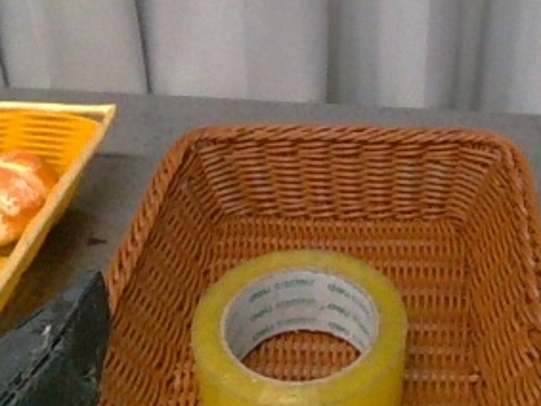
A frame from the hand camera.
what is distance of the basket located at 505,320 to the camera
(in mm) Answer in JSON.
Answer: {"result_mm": 422}
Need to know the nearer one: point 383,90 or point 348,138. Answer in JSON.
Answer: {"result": "point 348,138"}
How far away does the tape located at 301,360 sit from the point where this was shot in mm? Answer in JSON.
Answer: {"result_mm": 450}
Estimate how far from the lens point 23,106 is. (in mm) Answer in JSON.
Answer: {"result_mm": 606}
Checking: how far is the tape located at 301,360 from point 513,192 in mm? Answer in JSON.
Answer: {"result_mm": 165}
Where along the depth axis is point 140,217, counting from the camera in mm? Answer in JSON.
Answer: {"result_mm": 476}
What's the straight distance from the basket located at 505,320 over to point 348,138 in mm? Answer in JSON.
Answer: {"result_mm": 172}
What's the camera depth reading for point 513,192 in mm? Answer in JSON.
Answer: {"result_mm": 468}
